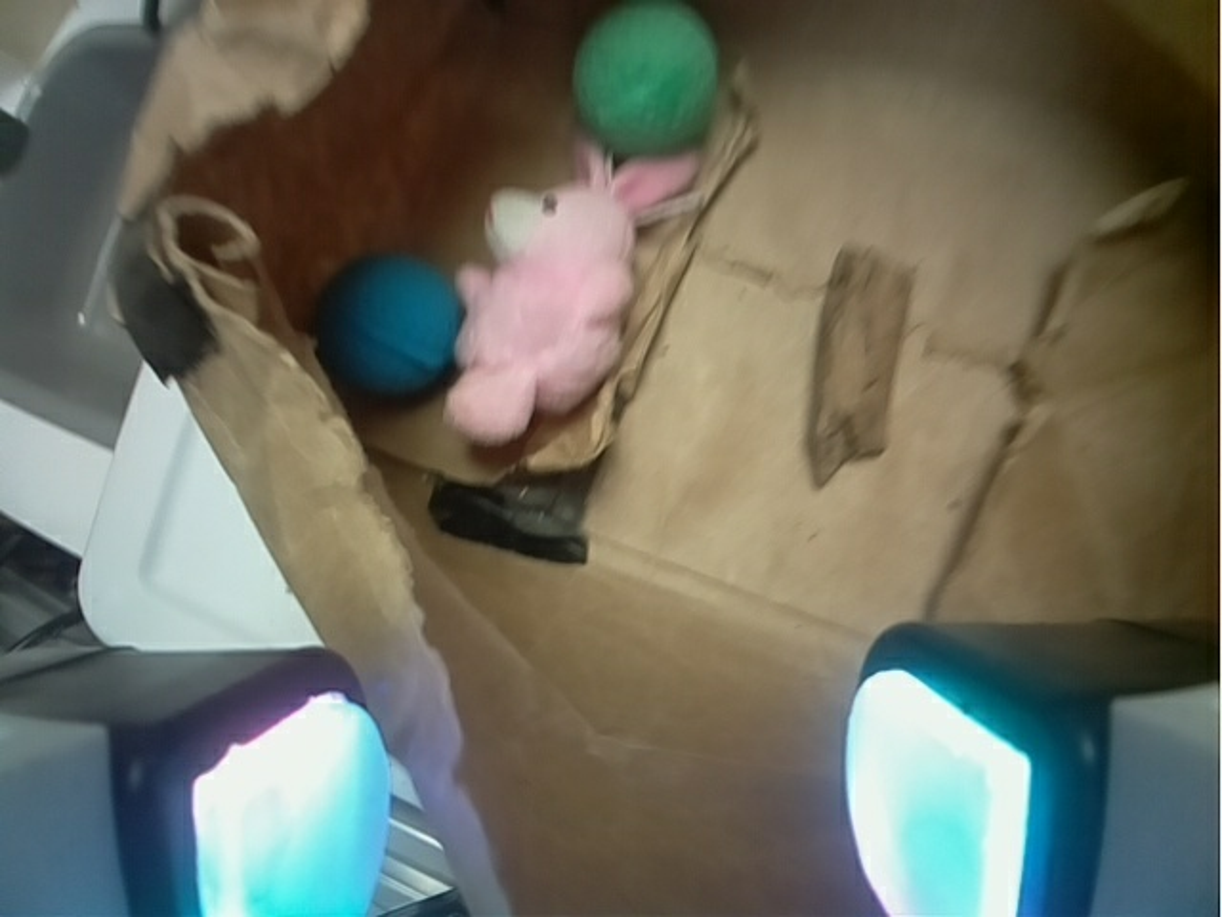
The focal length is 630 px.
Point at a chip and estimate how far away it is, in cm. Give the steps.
Pixel: (860, 365)
Endpoints: (837, 470), (874, 253)
Apparent size = sqrt((874 - 837)^2 + (470 - 253)^2) = 220 px
True size: about 6.1 cm
Distance from the camera = focal length * true size / apparent size = 630 * 6.1 / 220 = 17.5 cm
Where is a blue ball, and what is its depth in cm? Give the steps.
Pixel: (388, 325)
Endpoints: (316, 312), (456, 337)
Apparent size = sqrt((456 - 316)^2 + (337 - 312)^2) = 142 px
True size: about 3.8 cm
Distance from the camera = focal length * true size / apparent size = 630 * 3.8 / 142 = 16.9 cm
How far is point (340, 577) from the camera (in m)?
0.069
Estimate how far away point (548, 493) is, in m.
0.185
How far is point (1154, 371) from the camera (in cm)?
16.0
